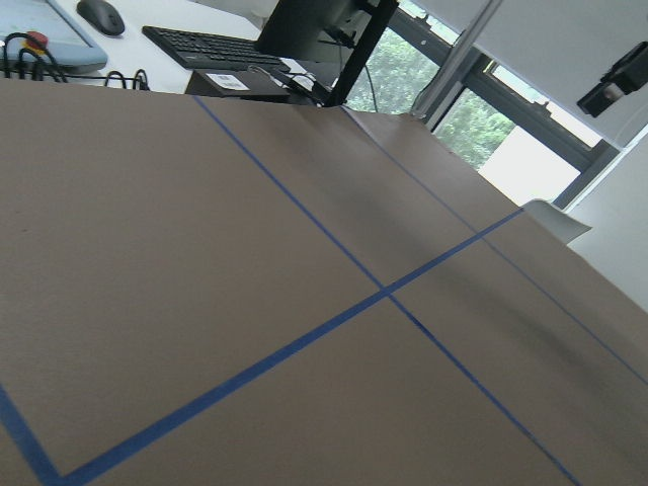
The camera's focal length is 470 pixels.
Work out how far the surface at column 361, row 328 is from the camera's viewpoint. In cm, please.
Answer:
48.9 centimeters
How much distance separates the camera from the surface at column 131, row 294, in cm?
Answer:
36.7 centimeters
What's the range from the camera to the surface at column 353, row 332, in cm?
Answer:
47.8 centimeters
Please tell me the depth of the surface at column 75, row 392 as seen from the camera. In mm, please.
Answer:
291 millimeters
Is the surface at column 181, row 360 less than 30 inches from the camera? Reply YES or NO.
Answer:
YES
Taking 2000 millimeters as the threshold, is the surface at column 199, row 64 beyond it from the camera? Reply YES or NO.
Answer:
NO
